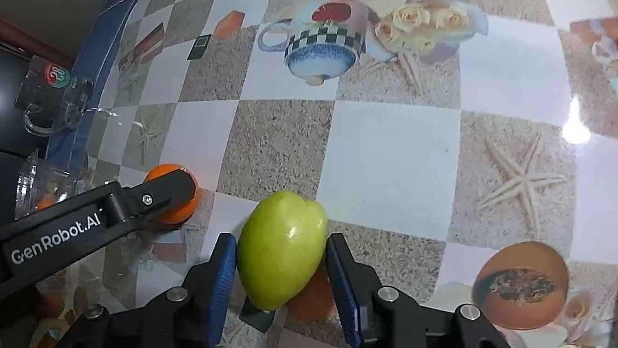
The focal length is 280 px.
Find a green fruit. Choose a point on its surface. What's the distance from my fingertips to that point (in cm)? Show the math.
Where the fingertips would meet: pixel (279, 247), depth ≈ 12.9 cm
Green fruit: pixel (285, 233), depth ≈ 10.5 cm
Forward = object depth - fingertip depth = 10.5 - 12.9 = -2.4 cm
Right of the fingertips ≈ 0.2 cm
Down from the fingertips ≈ -1.2 cm
Distance = √(forward² + right² + down²) = √((-2.4)² + 0.2² + (-1.2)²) = 2.7 cm
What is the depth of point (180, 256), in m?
0.18
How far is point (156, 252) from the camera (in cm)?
19.3
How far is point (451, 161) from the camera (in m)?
0.11
